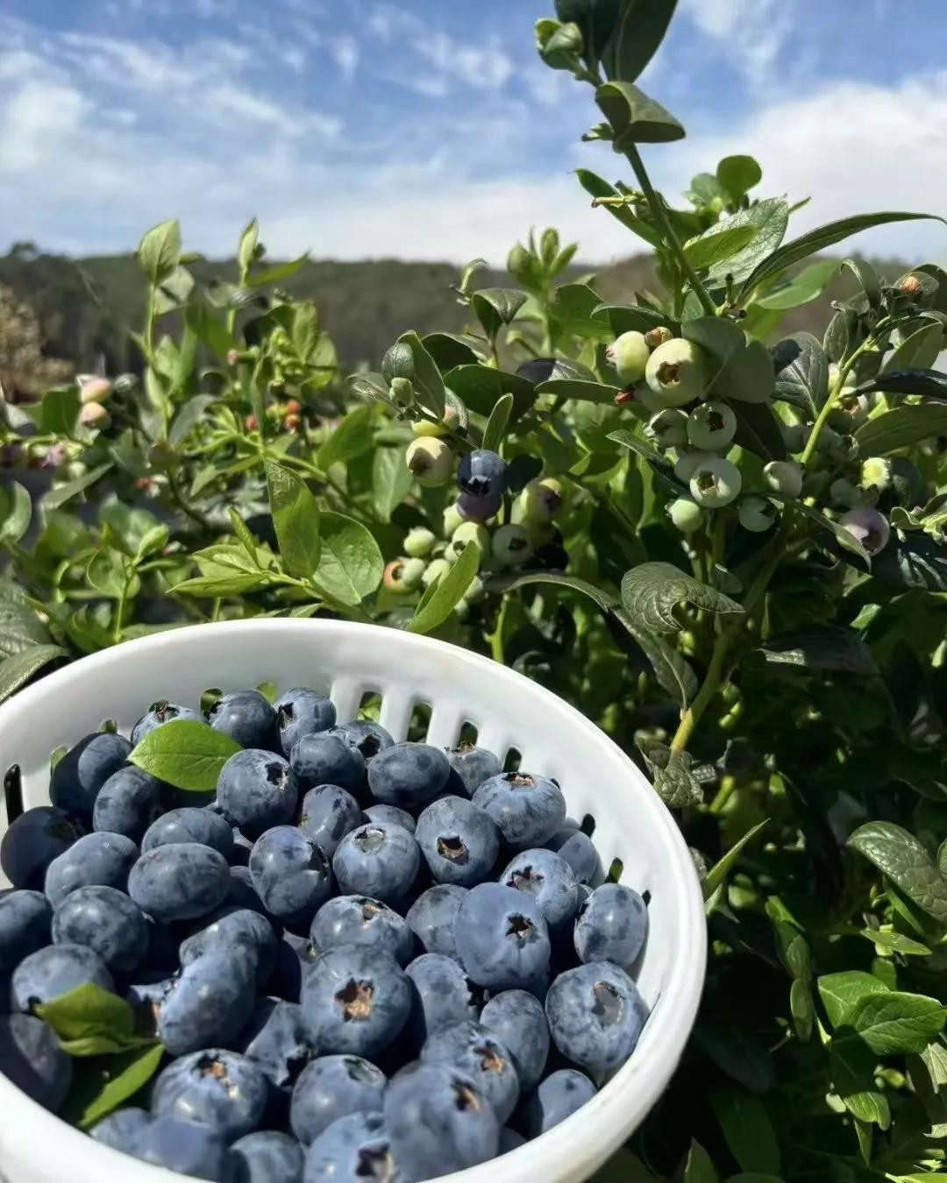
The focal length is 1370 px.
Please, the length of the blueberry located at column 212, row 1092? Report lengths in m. About 0.016 metres.
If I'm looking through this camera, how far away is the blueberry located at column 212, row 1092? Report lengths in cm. About 19.5 centimetres.
